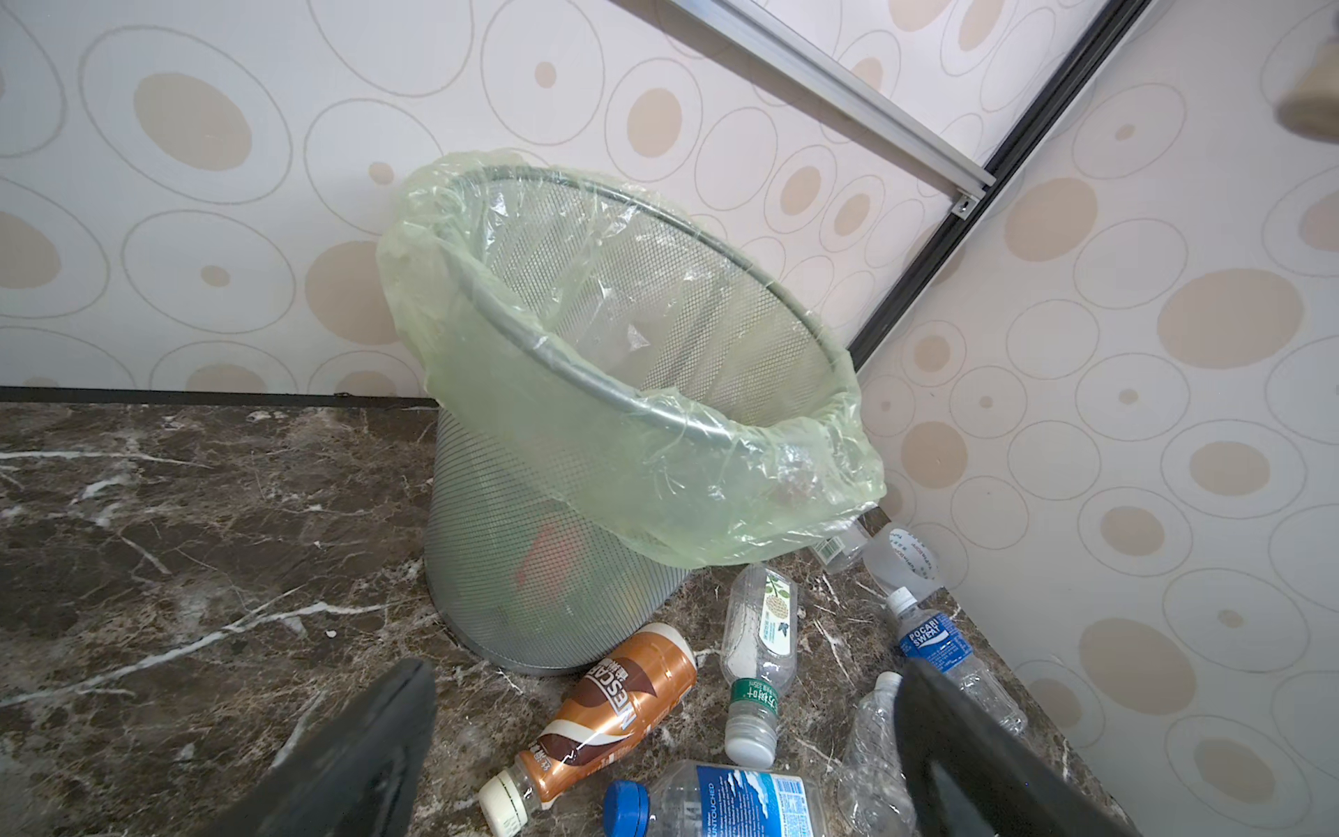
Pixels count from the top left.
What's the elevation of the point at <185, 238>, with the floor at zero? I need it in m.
About 0.122 m.
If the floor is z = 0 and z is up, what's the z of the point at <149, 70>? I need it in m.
About 0.231 m.
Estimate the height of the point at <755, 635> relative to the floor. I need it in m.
About 0.054 m.
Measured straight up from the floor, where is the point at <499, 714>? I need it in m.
About 0.000 m.
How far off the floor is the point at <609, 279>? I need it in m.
About 0.222 m.
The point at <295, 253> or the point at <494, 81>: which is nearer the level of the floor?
The point at <295, 253>.
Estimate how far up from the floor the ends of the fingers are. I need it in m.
About 0.298 m.
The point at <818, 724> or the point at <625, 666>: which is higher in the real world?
The point at <625, 666>.
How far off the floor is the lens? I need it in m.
About 0.388 m.
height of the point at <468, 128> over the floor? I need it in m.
About 0.259 m.
